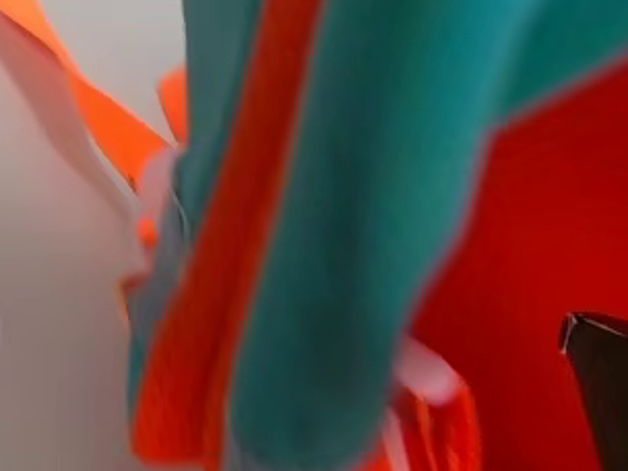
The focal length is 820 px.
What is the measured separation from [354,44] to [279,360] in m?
0.034

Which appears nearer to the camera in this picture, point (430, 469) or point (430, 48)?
point (430, 48)

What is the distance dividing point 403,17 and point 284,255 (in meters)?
0.026

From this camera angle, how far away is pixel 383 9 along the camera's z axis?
0.236 ft

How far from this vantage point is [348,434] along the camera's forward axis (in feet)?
0.294

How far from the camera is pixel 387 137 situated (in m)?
0.074

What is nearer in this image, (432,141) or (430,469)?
(432,141)

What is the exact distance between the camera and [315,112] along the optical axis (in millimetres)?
77

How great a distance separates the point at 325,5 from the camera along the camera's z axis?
7.6 centimetres

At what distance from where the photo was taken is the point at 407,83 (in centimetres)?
7.3

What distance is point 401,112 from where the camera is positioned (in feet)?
0.241

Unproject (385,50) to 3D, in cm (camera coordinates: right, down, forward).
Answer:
(0.6, -1.6, 7.3)

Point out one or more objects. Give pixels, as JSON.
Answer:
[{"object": "backpack", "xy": [552, 104]}]

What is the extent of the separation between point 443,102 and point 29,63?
221 millimetres

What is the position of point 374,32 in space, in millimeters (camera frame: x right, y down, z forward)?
(5, -18, 73)

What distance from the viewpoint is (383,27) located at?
72mm
